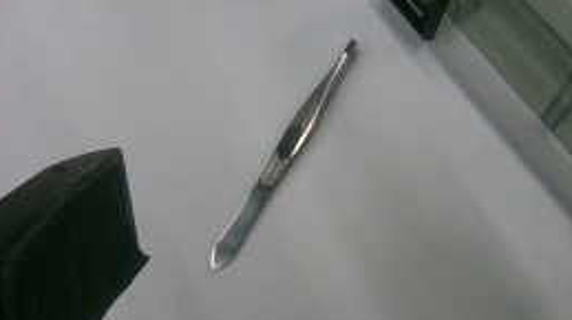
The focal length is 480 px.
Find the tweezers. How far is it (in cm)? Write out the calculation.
Pixel: (283, 157)
Edges: (214, 267), (354, 42)
Apparent size = √((354 - 214)² + (267 - 42)²) = 265 px
Physical size ≈ 9.0 cm
Distance from the camera = focal length · physical size / apparent size = 480 · 9.0 / 265 = 16.3 cm
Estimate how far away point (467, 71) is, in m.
0.162
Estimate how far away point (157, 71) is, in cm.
17.9
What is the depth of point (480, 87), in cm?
16.0
